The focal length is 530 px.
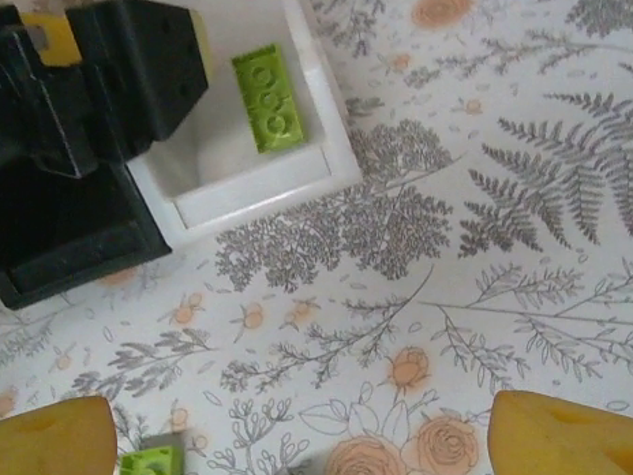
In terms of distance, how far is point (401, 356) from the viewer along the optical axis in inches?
10.59

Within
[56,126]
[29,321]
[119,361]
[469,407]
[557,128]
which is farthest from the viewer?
[29,321]

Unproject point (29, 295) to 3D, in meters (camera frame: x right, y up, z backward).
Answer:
(-0.182, -0.037, -0.330)

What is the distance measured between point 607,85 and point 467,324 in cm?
15.9

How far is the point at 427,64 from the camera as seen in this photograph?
13.78 inches

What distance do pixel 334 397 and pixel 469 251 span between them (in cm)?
10.2

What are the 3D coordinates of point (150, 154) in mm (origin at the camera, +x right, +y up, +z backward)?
(-94, 47, -297)

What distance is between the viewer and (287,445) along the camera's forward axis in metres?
0.27

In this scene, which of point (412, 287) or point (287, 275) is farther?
point (287, 275)

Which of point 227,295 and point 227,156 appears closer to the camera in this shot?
point 227,295

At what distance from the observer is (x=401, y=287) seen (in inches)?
11.25

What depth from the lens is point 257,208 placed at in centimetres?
30.1

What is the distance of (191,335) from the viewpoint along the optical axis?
0.32 meters

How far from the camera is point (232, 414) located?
0.933ft

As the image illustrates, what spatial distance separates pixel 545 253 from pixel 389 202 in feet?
0.29

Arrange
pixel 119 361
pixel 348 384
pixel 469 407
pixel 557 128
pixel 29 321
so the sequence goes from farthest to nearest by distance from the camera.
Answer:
pixel 29 321 > pixel 119 361 > pixel 557 128 > pixel 348 384 > pixel 469 407

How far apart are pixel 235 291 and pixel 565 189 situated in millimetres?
191

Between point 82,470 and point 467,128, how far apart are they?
28.5 centimetres

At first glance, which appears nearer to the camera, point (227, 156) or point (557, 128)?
point (557, 128)

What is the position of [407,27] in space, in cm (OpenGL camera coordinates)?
(6.4, 14.7, -37.2)

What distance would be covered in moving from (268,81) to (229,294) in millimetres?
134

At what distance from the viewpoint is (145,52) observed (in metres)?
0.21

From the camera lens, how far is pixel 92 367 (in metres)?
0.33
